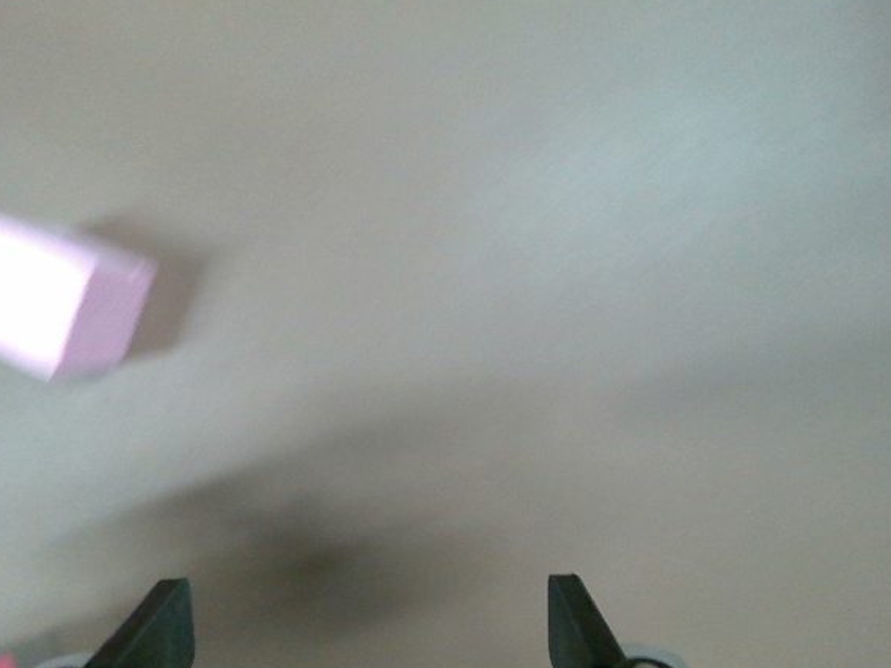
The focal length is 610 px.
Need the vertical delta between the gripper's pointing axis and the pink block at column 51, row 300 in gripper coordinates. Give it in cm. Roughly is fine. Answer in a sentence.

Viewed through the wrist-mounted camera, the pink block at column 51, row 300 is displaced vertically from the gripper's boresight by 7 cm up.

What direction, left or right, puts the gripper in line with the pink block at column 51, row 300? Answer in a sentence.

In the photo, the pink block at column 51, row 300 is found to the left of the gripper.

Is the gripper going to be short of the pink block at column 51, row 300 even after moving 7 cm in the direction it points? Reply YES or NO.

YES.

